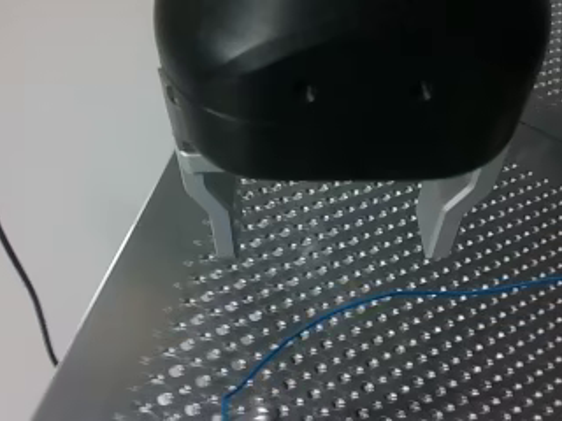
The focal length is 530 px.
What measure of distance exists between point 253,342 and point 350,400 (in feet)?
0.279

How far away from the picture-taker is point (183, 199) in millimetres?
446

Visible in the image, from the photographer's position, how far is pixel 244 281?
1.397 feet

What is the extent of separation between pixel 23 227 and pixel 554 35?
688 millimetres

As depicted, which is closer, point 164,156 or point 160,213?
point 160,213

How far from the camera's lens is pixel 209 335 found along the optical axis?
0.395 meters

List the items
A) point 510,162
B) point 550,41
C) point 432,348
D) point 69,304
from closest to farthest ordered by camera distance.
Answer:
point 69,304 → point 432,348 → point 510,162 → point 550,41

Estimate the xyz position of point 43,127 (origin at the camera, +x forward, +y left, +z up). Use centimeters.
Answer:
(44.4, 19.4, 6.8)

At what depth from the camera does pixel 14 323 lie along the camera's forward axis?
1.206 feet

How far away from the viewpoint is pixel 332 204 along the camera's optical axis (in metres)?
0.487

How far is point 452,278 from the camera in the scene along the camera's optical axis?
0.484m

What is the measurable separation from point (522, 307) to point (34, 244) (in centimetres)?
41.9

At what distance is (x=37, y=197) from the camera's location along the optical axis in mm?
413

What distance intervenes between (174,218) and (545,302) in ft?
1.154

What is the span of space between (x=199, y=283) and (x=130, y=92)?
0.628 feet

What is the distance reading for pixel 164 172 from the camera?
0.453 m

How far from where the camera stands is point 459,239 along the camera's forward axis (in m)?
0.507

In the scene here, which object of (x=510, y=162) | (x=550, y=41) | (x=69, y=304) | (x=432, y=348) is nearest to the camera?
(x=69, y=304)

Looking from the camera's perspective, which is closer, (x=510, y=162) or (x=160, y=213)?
(x=160, y=213)

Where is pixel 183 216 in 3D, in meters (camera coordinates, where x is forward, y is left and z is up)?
(0.438, 0.080, -0.005)

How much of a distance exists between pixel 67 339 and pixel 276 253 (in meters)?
0.172

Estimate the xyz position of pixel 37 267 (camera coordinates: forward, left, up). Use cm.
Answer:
(38.8, 17.5, -4.1)
